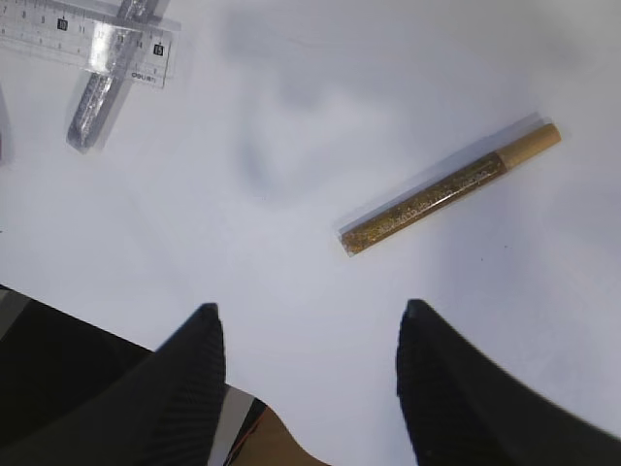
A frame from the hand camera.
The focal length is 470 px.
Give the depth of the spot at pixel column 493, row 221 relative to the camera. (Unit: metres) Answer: 0.276 metres
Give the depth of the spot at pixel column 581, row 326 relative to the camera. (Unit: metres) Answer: 0.290 metres
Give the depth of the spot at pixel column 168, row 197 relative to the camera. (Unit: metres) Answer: 0.280 metres
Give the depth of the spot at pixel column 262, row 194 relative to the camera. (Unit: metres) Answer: 0.277 metres
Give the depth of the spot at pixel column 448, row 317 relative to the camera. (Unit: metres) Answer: 0.292 metres
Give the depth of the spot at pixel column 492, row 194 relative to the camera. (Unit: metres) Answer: 0.272 metres
